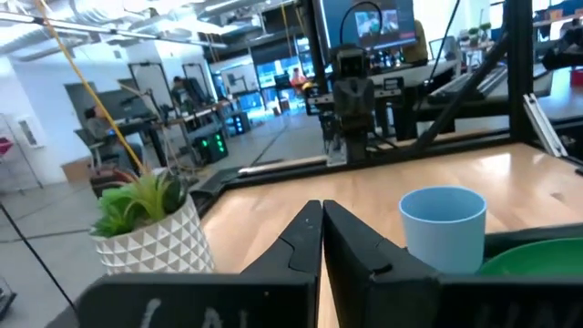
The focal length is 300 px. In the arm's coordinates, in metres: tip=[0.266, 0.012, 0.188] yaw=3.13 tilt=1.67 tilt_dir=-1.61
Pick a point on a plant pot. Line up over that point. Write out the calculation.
Plant pot: pixel (150, 242)
Where the gripper would land: below the picture
Offset right in the picture ≈ -0.202 m
Offset up in the picture ≈ 0.210 m
Picture right, in the arm's axes = (cos(yaw), sin(yaw)) = (cos(3.13), sin(3.13)) = (-1.000, 0.012)
Picture up, in the arm's axes = (-sin(yaw), cos(yaw)) = (-0.012, -1.000)
Move = offset right × picture right + offset up × picture up = -0.202 × (-1.000, 0.012) + 0.210 × (-0.012, -1.000) = (0.199, -0.212) m
Target = tip + move = (0.266, 0.012) + (0.199, -0.212) = (0.465, -0.200) m
Distance to move = √(0.199² + (-0.212)²) = 0.291 m
Lined up before the move (within 0.02 m)? 0.291 ≥ 0.02, so no
